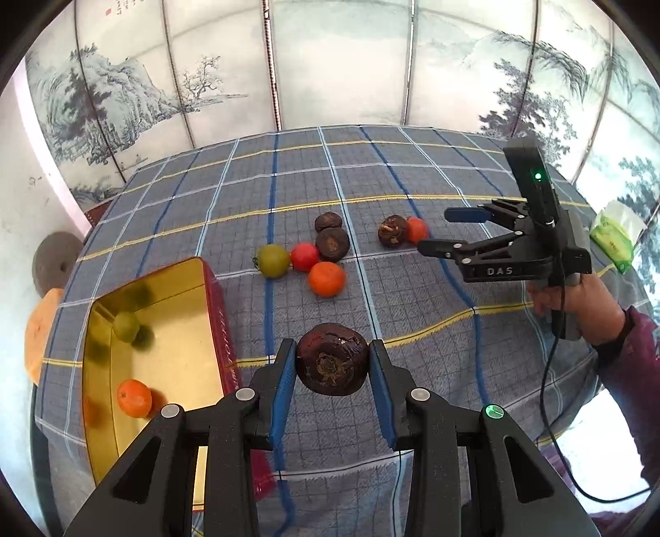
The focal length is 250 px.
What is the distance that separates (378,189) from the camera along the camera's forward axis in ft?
1.253

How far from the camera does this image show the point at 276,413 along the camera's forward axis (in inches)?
2.85

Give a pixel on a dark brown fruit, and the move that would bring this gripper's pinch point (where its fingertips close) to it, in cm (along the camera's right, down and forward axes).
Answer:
[332,360], offset (0.1, 0.1, -2.2)

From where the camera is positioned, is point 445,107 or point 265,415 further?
point 445,107

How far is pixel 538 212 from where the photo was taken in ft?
0.465

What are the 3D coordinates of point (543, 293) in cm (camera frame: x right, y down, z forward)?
(21.2, 1.3, 18.7)

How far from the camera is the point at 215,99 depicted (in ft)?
2.502

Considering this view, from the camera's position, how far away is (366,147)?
48.2 centimetres

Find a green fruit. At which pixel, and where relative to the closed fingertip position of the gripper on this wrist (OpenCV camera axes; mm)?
(126,326), offset (-230, 18, 83)

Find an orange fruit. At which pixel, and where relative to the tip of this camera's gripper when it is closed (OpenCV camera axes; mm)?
[134,397], offset (-187, 78, 38)

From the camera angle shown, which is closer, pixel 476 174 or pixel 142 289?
pixel 142 289

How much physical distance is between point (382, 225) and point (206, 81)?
100.7 centimetres

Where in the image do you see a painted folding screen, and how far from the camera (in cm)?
[330, 62], 64.0 cm

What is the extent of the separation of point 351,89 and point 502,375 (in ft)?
3.142

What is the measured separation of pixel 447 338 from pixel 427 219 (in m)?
0.184

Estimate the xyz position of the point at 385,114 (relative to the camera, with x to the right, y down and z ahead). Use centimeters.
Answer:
(21.3, -64.5, 82.6)

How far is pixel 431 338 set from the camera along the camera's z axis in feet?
0.764

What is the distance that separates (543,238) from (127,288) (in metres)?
0.415

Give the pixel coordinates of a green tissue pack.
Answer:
(615, 240)

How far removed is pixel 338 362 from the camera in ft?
0.356

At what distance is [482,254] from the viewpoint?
0.607 ft

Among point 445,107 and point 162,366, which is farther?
point 445,107
